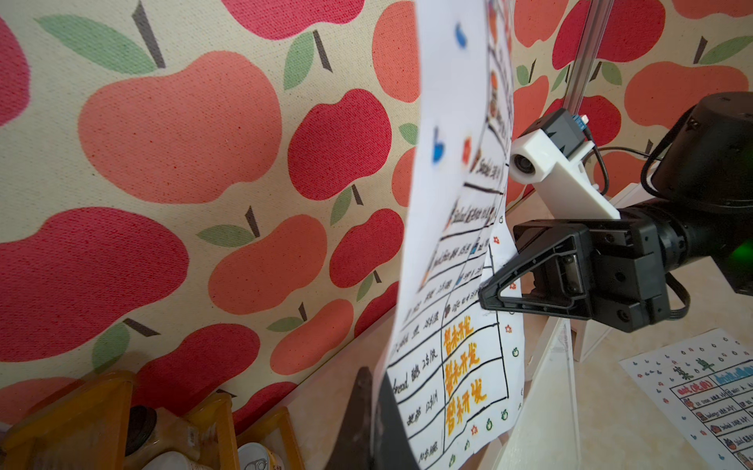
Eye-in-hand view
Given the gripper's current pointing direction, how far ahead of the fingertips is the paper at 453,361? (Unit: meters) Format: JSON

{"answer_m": 0.055}

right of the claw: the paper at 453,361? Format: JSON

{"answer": true}

